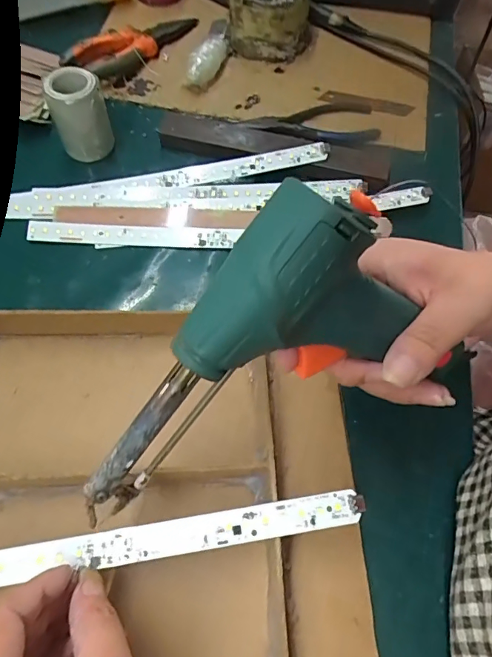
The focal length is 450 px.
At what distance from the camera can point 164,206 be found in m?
0.387

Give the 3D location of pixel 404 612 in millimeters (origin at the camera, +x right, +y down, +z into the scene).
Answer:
(92, 165, 260)

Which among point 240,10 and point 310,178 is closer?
point 310,178

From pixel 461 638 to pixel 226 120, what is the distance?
44.3 centimetres

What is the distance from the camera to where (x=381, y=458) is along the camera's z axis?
0.300 meters

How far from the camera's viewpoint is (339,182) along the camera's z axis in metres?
0.393

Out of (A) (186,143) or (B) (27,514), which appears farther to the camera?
(A) (186,143)

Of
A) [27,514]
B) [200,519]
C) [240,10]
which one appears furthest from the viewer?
[240,10]

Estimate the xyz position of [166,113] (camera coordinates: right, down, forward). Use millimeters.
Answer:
(-79, -215, 446)

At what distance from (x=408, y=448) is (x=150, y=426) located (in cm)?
18.8

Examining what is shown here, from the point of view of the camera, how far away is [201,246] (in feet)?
1.226

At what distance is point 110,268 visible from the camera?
362 mm

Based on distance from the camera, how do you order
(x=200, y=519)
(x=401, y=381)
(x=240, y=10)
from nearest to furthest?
(x=401, y=381) < (x=200, y=519) < (x=240, y=10)

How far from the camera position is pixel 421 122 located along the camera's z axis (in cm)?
44.0

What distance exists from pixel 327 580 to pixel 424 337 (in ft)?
0.523

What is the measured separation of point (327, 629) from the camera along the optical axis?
252 millimetres

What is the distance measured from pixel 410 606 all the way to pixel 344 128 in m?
0.398

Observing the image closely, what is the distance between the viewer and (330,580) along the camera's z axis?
263 millimetres

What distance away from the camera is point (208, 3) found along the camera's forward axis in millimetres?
549

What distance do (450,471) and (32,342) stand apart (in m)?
0.304

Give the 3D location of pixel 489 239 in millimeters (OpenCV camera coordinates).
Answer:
(371, -135, 682)

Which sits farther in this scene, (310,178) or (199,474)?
(310,178)

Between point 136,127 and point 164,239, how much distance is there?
5.53 inches
